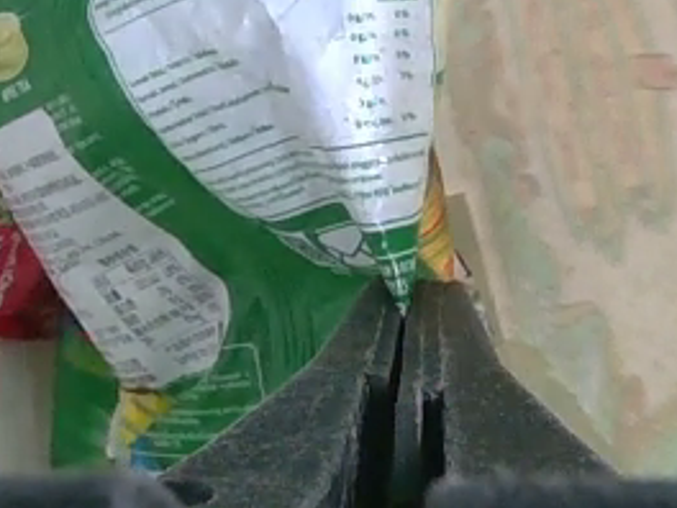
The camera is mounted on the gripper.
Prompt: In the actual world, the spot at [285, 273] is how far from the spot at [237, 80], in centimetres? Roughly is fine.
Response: ~3 cm.

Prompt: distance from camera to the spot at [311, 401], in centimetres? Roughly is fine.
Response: ~10 cm.

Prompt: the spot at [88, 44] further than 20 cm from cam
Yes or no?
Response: No.

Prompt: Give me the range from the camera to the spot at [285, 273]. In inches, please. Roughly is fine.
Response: ~6 in.

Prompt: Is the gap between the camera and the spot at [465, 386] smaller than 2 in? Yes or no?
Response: No.

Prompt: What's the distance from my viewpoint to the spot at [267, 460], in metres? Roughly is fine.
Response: ~0.08 m.

